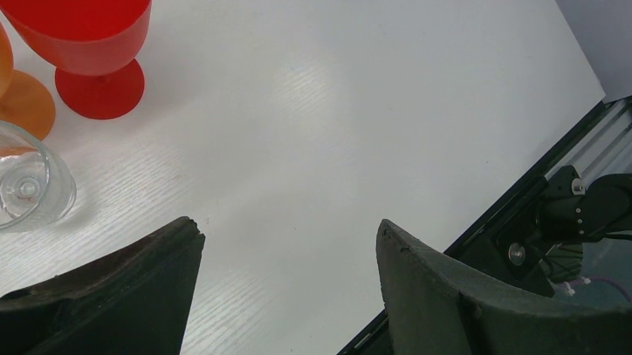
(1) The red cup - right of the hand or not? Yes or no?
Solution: No
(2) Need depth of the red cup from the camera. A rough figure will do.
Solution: The camera's distance to the red cup comes out to 8 in.
